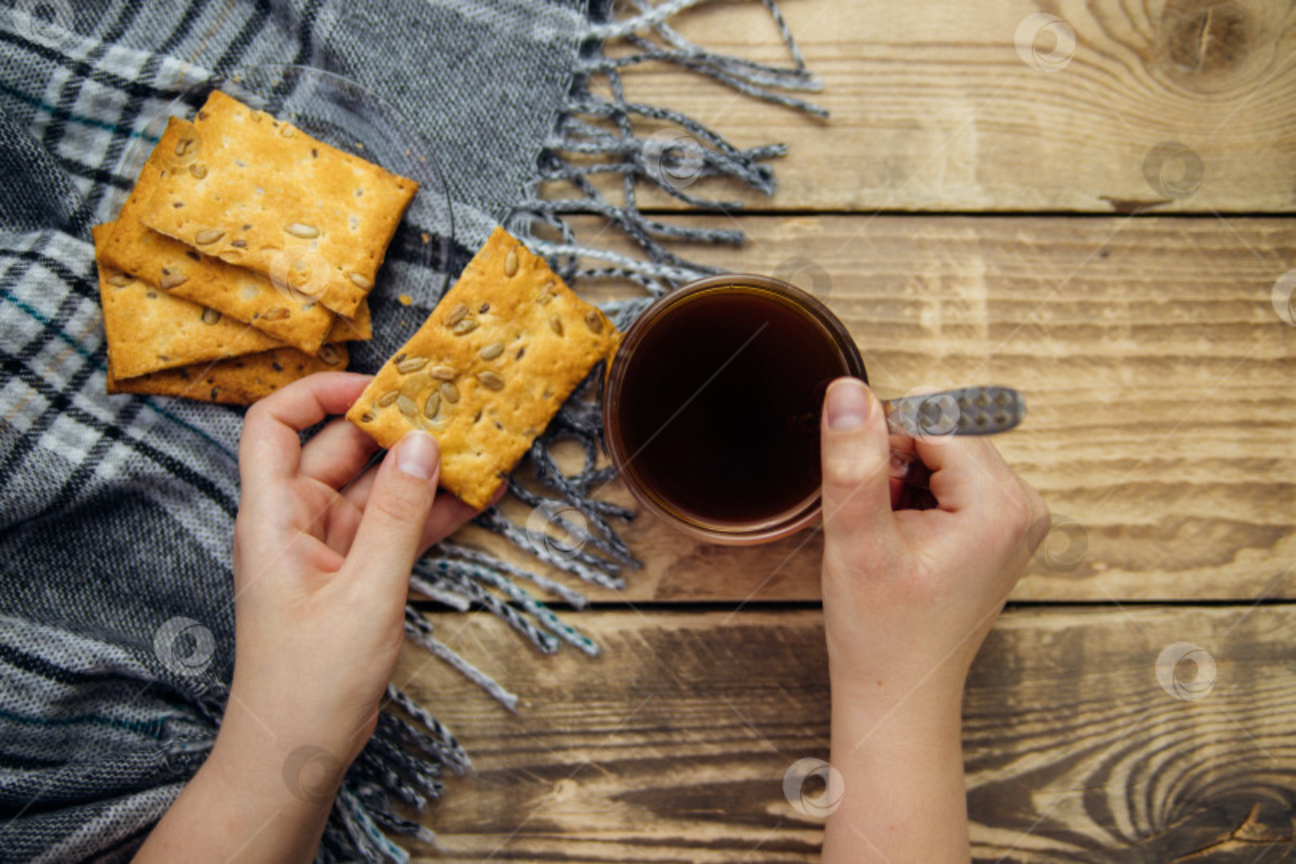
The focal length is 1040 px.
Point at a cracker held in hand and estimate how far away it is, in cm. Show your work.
Position in the image: (488, 367)
Endpoints: (389, 447), (562, 284)
Size in pixels = sqrt((562 - 389)^2 + (447 - 284)^2) = 238 px
True size ≈ 7.6 cm
Depth = focal length * true size / size in pixels = 1040 * 7.6 / 238 = 33.2 cm
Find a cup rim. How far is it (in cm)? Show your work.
Position in the image: (620, 373)
Endpoints: (693, 536), (744, 274)
Size in pixels = sqrt((744 - 693)^2 + (536 - 274)^2) = 267 px
True size ≈ 8.1 cm
Depth = focal length * true size / size in pixels = 1040 * 8.1 / 267 = 31.6 cm
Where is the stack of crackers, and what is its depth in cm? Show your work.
Position in the image: (240, 258)
Endpoints: (109, 383), (352, 156)
Size in pixels = sqrt((352 - 109)^2 + (383 - 156)^2) = 333 px
True size ≈ 10.6 cm
Depth = focal length * true size / size in pixels = 1040 * 10.6 / 333 = 33.1 cm
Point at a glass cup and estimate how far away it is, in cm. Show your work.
Position in the image: (725, 405)
Endpoints: (696, 536), (757, 277)
Size in pixels = sqrt((757 - 696)^2 + (536 - 277)^2) = 266 px
True size ≈ 8.4 cm
Depth = focal length * true size / size in pixels = 1040 * 8.4 / 266 = 32.8 cm
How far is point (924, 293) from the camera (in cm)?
36.3
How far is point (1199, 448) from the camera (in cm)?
36.6
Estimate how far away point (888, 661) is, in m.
0.312
